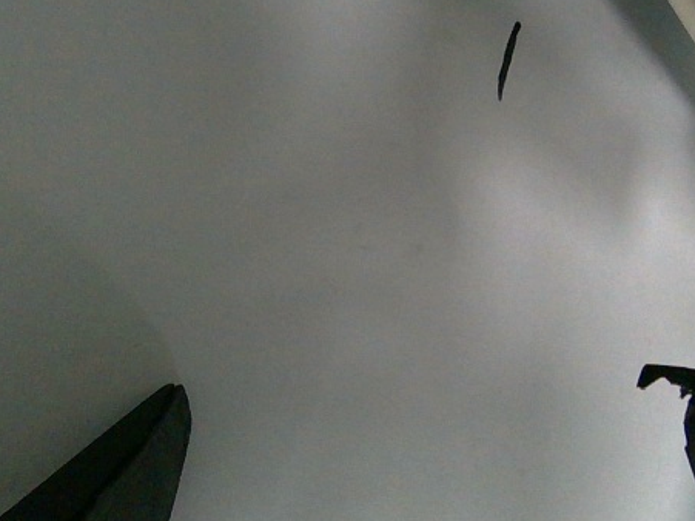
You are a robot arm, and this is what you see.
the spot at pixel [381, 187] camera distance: 5 in.
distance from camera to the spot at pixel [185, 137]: 4 in.
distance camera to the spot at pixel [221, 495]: 4 in.
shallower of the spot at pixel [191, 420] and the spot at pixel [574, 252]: The spot at pixel [191, 420].
